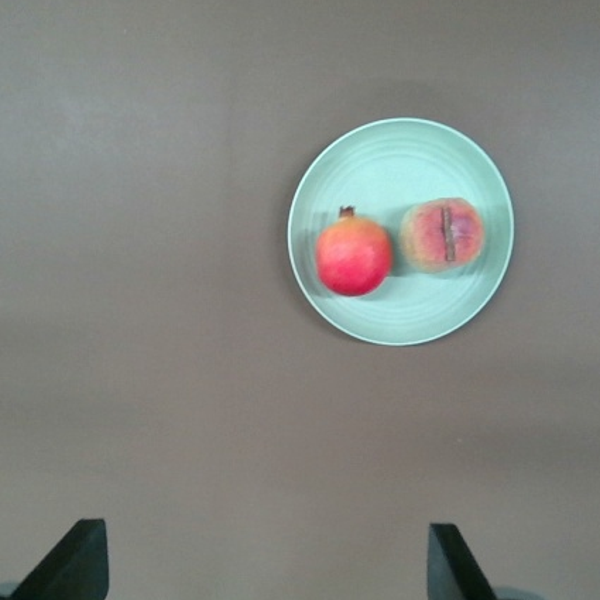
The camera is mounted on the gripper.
Prompt: What's the red apple-like fruit at [353, 253]'s width, in cm? Number only.
Response: 7.2

Prompt: Tell me the width of the round pale green plastic plate at [397, 164] in the real world. (Unit: cm) Number only.
Response: 22.3

Prompt: How far off is the round pale green plastic plate at [397, 164] from whoever took this picture, in cm? Number only.
Response: 55.0

